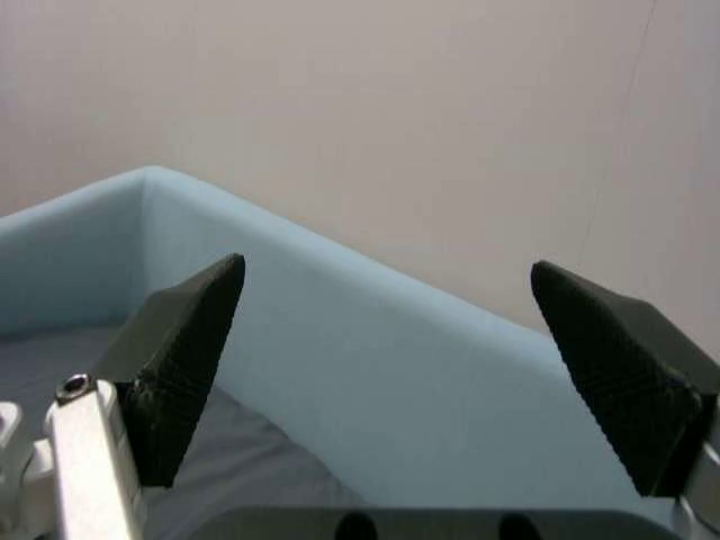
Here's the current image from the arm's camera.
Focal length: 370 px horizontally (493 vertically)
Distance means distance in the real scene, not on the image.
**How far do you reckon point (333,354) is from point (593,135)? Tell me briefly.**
Roughly 65.0 cm in a straight line.

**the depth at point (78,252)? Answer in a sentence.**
Its depth is about 105.1 cm.

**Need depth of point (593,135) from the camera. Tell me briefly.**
About 73.0 cm from the camera.

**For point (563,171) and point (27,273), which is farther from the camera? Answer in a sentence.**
I think point (27,273).

